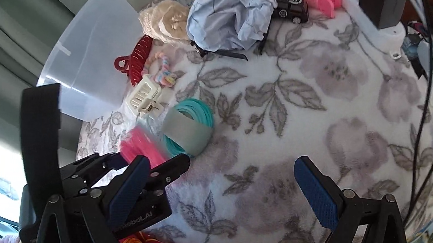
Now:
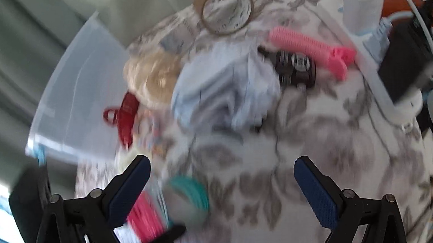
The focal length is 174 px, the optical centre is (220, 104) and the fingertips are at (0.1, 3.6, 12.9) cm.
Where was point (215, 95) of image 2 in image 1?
[225, 6]
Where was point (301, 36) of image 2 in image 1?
out of view
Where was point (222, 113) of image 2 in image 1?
[229, 30]
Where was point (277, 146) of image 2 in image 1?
[278, 62]
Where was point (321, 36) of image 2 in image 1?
out of view
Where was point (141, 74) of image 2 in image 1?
[157, 14]
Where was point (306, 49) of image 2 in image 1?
out of view
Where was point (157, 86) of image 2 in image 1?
[171, 27]
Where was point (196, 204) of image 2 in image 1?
[201, 122]
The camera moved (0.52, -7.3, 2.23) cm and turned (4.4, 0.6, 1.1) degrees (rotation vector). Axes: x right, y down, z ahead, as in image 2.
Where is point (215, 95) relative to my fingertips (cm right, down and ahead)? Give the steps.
In image 1: (225, 6)
Lens distortion: too large to triangulate
Depth by eye ≈ 12.6 cm
Right of the camera = (x − centre x) × depth / focal length = (215 − 220) × 12.6 / 174 = -0.4 cm
Down from the camera = (y − centre y) × depth / focal length = (95 − 104) × 12.6 / 174 = -0.7 cm
Offset = (right, down, depth) − fingertips = (-0.4, -0.7, 12.6) − (0.1, 3.6, 12.9) = (-0.5, -4.3, -0.3) cm
Between the fingers? no
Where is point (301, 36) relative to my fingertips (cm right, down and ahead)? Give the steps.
In image 1: out of view, so can't triangulate
Depth by eye ≈ 17.5 cm
Right of the camera ≈ 9.4 cm
Down from the camera ≈ -8.0 cm
Offset = (right, down, depth) − fingertips = (9.4, -8.0, 17.5) − (0.1, 3.6, 12.9) = (9.3, -11.6, 4.6) cm
Between the fingers? no
